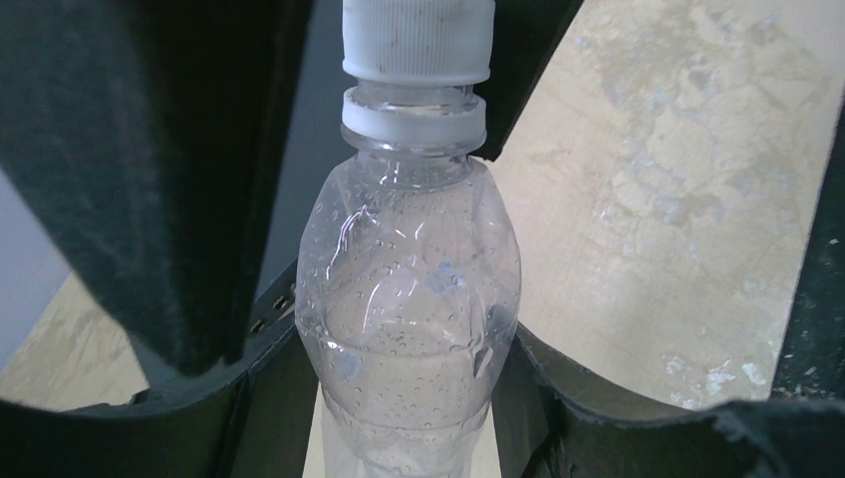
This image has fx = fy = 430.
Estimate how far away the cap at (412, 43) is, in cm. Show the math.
Real span ≈ 2.9 cm
Edges: (344, 43), (491, 43)
Apparent span = 491 − 344 = 147 px
Depth = focal length × real span ÷ apparent span = 430 × 2.9 ÷ 147 = 8.5 cm
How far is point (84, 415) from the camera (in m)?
0.042
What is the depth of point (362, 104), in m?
0.087
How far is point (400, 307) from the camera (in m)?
0.093
